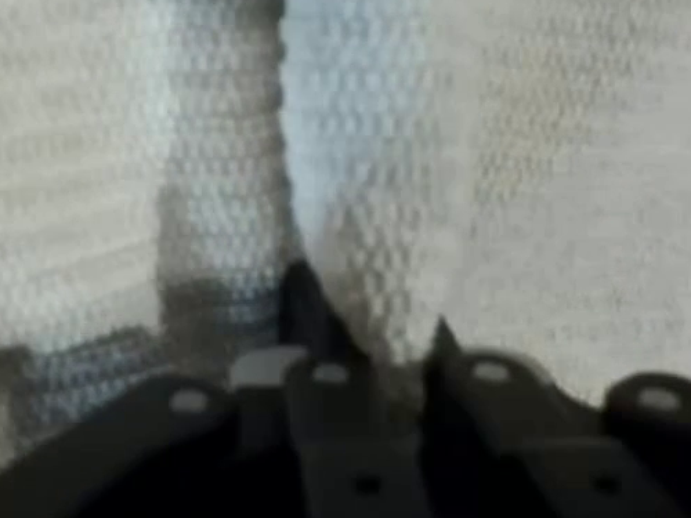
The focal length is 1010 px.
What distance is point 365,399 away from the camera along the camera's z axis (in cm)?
12.6

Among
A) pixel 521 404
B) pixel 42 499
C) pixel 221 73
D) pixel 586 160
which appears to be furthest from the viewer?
pixel 586 160

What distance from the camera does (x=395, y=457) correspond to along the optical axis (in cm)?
10.6

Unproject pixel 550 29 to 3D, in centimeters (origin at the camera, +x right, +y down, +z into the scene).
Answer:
(3.6, -4.1, 18.8)

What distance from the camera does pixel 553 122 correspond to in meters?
0.195

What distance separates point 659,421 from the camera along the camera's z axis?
124 millimetres

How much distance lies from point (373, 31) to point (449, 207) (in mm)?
29

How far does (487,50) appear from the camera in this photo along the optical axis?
0.581 ft

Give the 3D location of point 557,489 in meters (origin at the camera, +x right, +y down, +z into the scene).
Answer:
(0.020, 0.022, 0.102)

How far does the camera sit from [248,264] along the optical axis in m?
0.160

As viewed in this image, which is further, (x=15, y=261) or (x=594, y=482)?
(x=15, y=261)

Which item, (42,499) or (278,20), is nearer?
(42,499)

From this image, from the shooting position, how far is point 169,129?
0.492 ft

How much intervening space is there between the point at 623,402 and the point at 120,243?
72 millimetres

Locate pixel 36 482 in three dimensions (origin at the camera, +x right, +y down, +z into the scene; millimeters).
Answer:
(-32, 23, 102)

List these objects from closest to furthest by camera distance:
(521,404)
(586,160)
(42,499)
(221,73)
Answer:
(42,499) → (521,404) → (221,73) → (586,160)

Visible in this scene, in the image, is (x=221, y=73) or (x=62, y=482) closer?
(x=62, y=482)

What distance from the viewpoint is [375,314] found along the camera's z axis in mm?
149

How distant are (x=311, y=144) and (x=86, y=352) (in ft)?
0.152

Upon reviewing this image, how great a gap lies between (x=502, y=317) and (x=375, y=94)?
0.067 metres

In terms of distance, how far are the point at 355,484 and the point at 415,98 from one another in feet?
0.228

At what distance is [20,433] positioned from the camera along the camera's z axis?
0.145m
